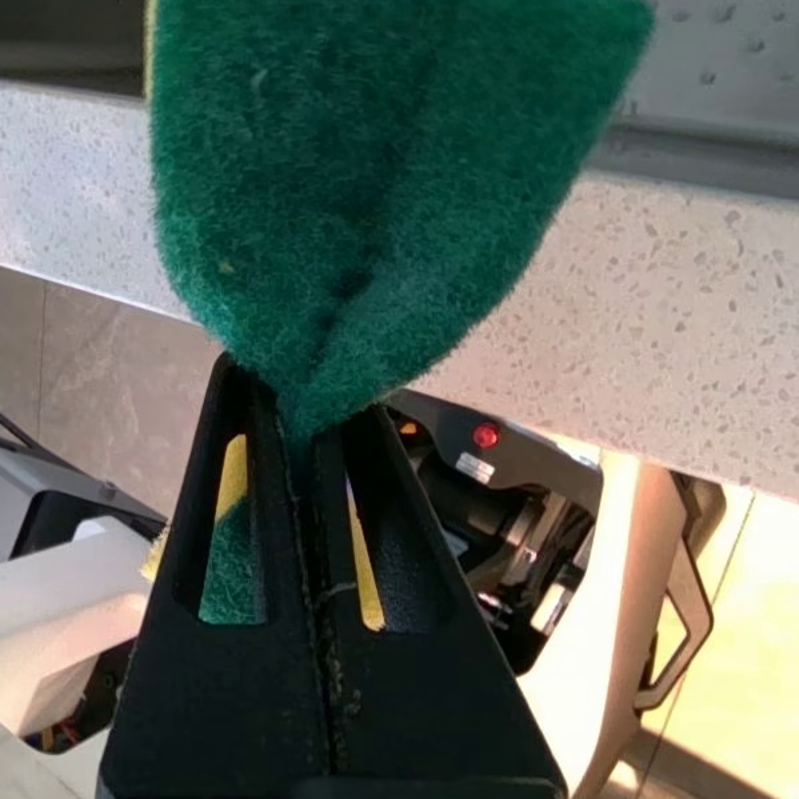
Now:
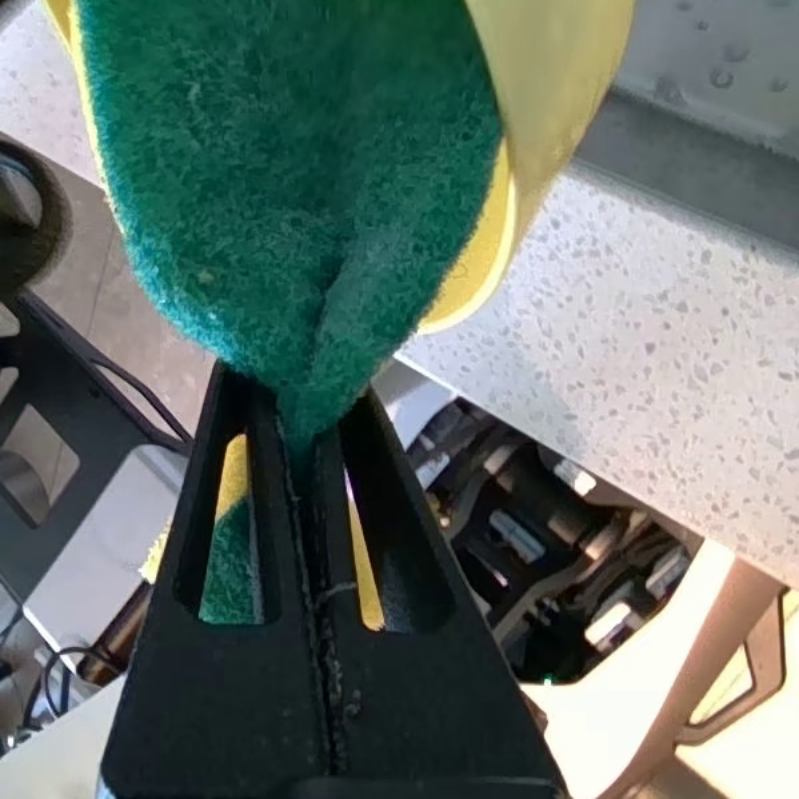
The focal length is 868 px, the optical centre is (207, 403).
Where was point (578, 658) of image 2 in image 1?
[519, 646]
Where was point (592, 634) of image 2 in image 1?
[538, 620]
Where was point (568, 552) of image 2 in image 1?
[492, 543]
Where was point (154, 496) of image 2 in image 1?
[9, 500]
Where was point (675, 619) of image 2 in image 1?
[597, 588]
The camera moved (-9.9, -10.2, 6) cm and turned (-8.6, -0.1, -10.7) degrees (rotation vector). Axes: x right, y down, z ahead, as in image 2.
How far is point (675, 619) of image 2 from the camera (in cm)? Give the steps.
Match in image 1: (597, 588)
Lens distortion: small
Without the rotation = (597, 588) rotated by (8.6, 0.1, 10.7) degrees = (560, 523)
Shift in x = 560 - 675 = -115 px
Pixels from centre = 560 - 207 = 353 px
Depth = (focal length * move right - pixels from centre * move ahead) / shift = (868 * (-9.9) - 353 * 6) / (-115) = (-8593.2 - 2118) / (-115) = -10711.2 / (-115) = 93.1 cm
